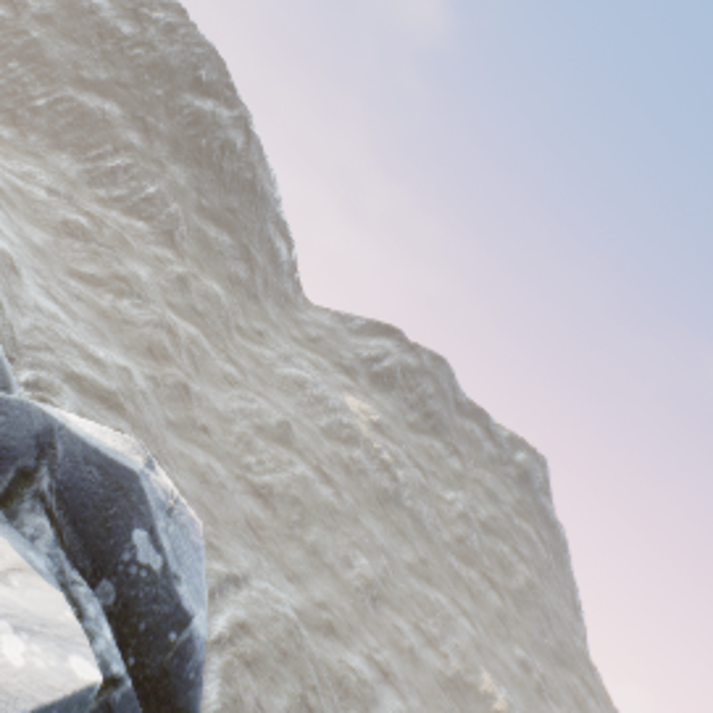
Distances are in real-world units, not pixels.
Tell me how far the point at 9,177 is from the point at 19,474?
48767 mm

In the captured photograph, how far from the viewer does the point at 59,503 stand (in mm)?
16184

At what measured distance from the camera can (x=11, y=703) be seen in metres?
9.99

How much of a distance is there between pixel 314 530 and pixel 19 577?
46.7 meters

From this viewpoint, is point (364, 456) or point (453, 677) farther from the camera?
point (364, 456)

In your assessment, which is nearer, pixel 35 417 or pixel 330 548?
pixel 35 417

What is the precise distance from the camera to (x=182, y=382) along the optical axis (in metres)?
55.6

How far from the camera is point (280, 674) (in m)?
39.1

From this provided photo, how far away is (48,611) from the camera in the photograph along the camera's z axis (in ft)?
41.4

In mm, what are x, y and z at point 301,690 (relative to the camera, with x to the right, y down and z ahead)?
(-2948, 14699, 40009)

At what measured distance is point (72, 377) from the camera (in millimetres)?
38416

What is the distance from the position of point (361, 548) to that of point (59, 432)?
50049 mm

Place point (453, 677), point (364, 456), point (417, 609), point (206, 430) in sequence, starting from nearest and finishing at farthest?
point (206, 430), point (453, 677), point (417, 609), point (364, 456)

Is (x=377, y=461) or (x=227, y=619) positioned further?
(x=377, y=461)

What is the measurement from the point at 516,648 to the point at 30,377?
205 feet

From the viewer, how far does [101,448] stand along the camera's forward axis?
16980 millimetres

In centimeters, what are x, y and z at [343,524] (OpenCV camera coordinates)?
(-168, 1212, 6545)

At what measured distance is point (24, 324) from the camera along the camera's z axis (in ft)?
126

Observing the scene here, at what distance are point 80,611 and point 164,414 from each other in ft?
122

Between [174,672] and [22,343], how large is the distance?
2454cm

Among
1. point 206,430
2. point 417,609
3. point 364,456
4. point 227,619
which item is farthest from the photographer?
point 364,456

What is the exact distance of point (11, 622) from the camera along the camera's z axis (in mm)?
11544

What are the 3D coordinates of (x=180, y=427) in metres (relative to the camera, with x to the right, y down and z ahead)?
(-11.31, 4.34, 52.43)
